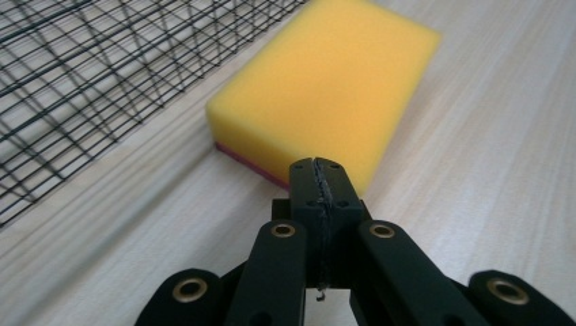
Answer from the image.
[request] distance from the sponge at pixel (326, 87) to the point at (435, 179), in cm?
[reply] 7.1 cm
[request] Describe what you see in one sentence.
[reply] A yellow sponge with a dark red underside lies on a pale wood-grain surface beside a black wire mesh object, with my black gripper in front of it.
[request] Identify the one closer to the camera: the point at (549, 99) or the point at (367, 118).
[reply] the point at (367, 118)
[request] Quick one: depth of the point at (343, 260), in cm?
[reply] 7.7 cm
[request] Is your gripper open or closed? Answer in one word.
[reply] Closed
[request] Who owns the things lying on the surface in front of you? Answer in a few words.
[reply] I can't tell from a photo.
